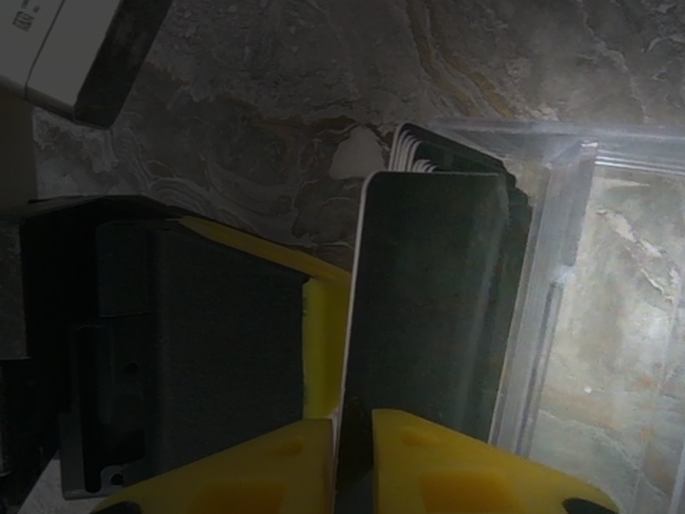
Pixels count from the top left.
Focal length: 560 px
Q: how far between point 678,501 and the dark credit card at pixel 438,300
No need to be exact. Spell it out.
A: Three inches.
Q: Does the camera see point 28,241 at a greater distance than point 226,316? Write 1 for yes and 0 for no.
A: 0
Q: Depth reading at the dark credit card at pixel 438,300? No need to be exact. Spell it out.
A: Four inches.
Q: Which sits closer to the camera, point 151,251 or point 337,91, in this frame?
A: Point 151,251.
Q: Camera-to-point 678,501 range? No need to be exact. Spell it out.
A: Five inches.
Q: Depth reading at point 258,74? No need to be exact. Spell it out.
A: Eight inches.
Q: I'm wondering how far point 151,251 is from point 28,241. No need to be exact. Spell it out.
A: One inch.
